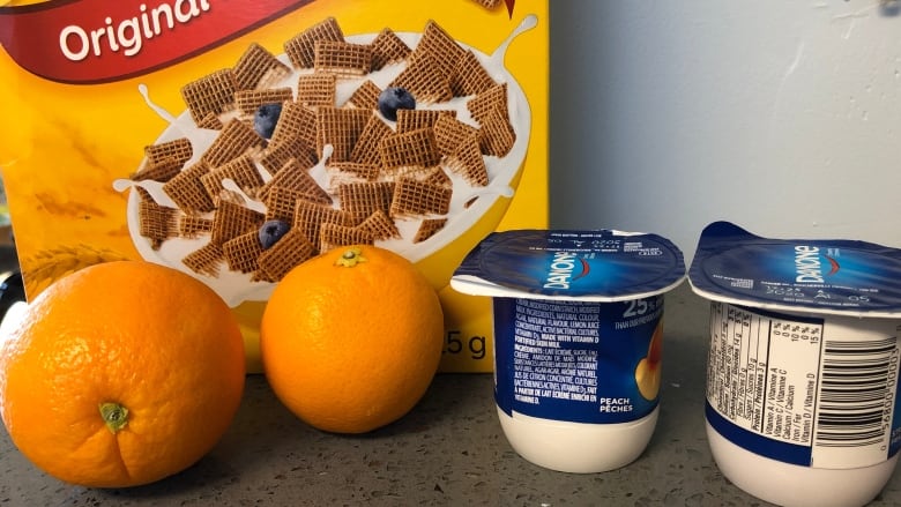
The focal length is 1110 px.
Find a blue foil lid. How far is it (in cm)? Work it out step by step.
Position in the image: (571, 265)
Opposite edges: (455, 271), (684, 265)
Apparent size = √((684 - 455)² + (271 - 265)²) = 229 px
Actual size ≈ 7.2 cm
Distance = focal length × actual size / apparent size = 1110 × 7.2 / 229 = 34.9 cm
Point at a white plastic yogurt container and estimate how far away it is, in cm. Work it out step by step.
Position in the image: (575, 341)
Opposite edges: (564, 232), (587, 472)
Apparent size = √((587 - 564)² + (472 - 232)²) = 241 px
Actual size ≈ 7.5 cm
Distance = focal length × actual size / apparent size = 1110 × 7.5 / 241 = 34.5 cm
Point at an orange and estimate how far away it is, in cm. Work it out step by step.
Position in the image: (352, 340)
Opposite edges: (297, 414), (408, 261)
Apparent size = √((408 - 297)² + (414 - 261)²) = 189 px
Actual size ≈ 6.2 cm
Distance = focal length × actual size / apparent size = 1110 × 6.2 / 189 = 36.4 cm
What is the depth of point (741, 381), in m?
0.331
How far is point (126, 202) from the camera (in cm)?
42.3
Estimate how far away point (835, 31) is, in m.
0.453
